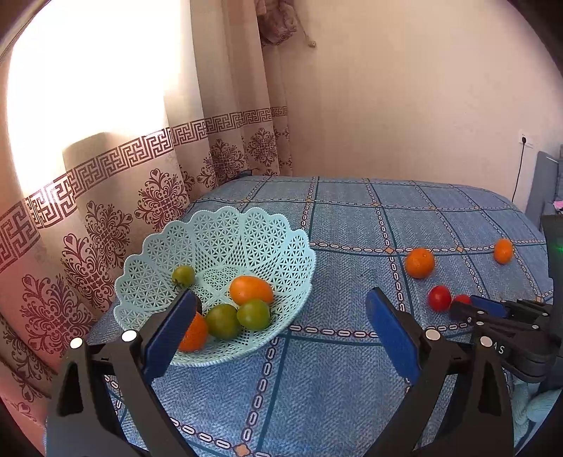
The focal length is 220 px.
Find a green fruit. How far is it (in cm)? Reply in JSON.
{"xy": [253, 315], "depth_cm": 17.5}
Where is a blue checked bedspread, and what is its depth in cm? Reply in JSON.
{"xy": [321, 391], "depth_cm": 14.0}
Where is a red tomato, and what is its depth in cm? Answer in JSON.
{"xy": [438, 297], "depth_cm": 17.4}
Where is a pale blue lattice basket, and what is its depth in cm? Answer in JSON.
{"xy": [225, 243], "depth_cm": 29.1}
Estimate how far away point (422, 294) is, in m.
0.203
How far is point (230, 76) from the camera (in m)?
0.497
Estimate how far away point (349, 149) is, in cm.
102.5
